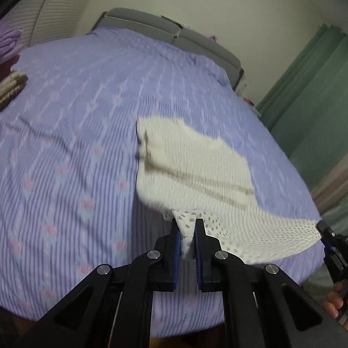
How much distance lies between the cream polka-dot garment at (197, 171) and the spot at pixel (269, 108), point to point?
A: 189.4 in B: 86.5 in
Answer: B: 86.5 in
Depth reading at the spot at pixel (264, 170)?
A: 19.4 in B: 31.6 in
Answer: A: 19.4 in
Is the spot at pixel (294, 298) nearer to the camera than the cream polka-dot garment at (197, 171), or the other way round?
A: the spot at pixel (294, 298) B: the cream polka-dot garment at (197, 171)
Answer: A: the spot at pixel (294, 298)
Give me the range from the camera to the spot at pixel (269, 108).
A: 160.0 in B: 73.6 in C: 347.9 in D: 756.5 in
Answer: B: 73.6 in
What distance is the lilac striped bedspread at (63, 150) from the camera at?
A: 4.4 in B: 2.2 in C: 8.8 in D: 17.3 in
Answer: C: 8.8 in
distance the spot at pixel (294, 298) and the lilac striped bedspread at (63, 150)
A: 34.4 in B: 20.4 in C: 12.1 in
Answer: C: 12.1 in
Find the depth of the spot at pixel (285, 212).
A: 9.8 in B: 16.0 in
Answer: B: 16.0 in
